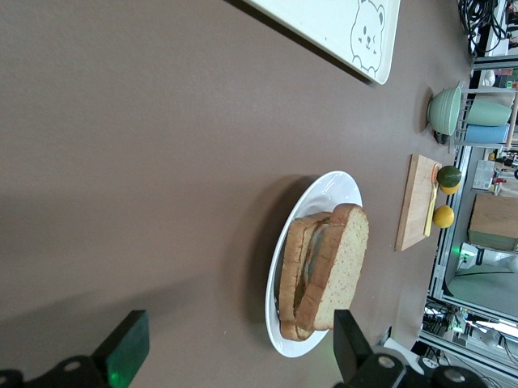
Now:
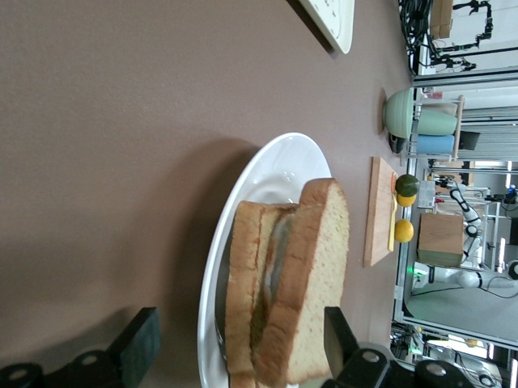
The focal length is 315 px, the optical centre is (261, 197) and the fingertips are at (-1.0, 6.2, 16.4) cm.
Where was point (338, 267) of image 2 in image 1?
[356, 261]
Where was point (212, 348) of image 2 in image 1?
[271, 305]
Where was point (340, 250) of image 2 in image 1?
[358, 250]
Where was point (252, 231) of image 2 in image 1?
[298, 240]
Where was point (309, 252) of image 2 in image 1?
[332, 255]
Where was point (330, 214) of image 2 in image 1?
[350, 229]
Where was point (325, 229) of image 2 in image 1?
[345, 240]
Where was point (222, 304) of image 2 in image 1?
[278, 280]
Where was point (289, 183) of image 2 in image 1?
[329, 200]
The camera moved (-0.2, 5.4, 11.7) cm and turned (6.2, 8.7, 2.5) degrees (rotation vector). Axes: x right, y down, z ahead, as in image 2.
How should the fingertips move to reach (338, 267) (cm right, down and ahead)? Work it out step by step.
In image 1: (356, 261)
Lens distortion: small
Corrected for the turn = (356, 261) rotated by (-6.2, -8.7, -2.5) degrees = (311, 291)
Shift in x = 311 - 338 = -27 px
Pixels from centre = 311 - 261 = 50 px
Depth = (focal length * move right - pixels from centre * move ahead) / shift = (315 * (-0.2) - 50 * 11.7) / (-27) = (-63 - 585) / (-27) = -648 / (-27) = 24.0 cm
Right of the camera = (x - centre x) * depth / focal length = (338 - 261) * 24.0 / 315 = 5.9 cm
Down from the camera = (y - centre y) * depth / focal length = (267 - 197) * 24.0 / 315 = 5.3 cm
From the fingertips = (right, down, depth) - fingertips = (5.9, 5.3, 24.0) - (-1.0, 6.2, 16.4) = (6.9, -0.9, 7.6) cm
Between the fingers? no
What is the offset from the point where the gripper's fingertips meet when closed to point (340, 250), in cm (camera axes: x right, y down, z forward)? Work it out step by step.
In image 1: (358, 250)
Lens distortion: small
Corrected for the turn = (358, 250) rotated by (-6.2, -8.7, -2.5) degrees = (312, 280)
Shift in y = 280 - 250 = 30 px
Pixels from centre = 280 - 197 = 83 px
Depth = (focal length * move down - pixels from centre * move ahead) / shift = (315 * 5.4 - 83 * 11.7) / 30 = (1701 - 971.1) / 30 = 729.9 / 30 = 24.3 cm
Right of the camera = (x - centre x) * depth / focal length = (340 - 261) * 24.3 / 315 = 6.1 cm
Down from the camera = (y - centre y) * depth / focal length = (250 - 197) * 24.3 / 315 = 4.1 cm
From the fingertips = (right, down, depth) - fingertips = (6.1, 4.1, 24.3) - (-1.0, 6.2, 16.4) = (7.1, -2.1, 7.9) cm
Between the fingers? no
